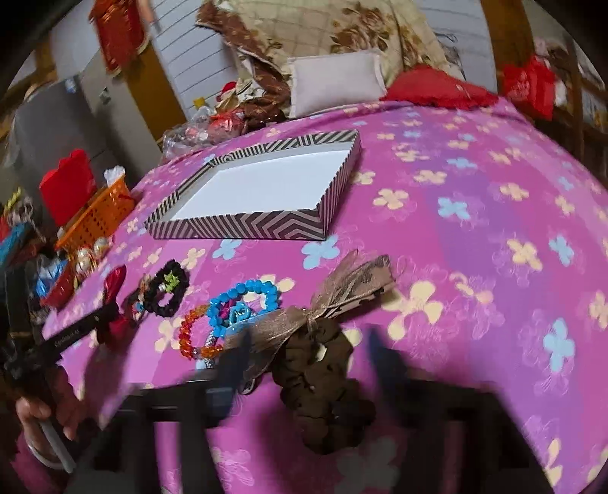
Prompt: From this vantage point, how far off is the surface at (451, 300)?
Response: Roughly 0.142 metres

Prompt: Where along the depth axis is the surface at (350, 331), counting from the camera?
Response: Roughly 0.153 metres

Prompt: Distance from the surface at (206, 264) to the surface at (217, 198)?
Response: Roughly 0.163 metres

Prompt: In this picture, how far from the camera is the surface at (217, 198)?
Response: Roughly 0.365 metres

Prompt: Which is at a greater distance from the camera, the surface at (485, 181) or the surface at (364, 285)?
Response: The surface at (485, 181)

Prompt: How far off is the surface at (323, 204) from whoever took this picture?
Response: Roughly 0.203 metres

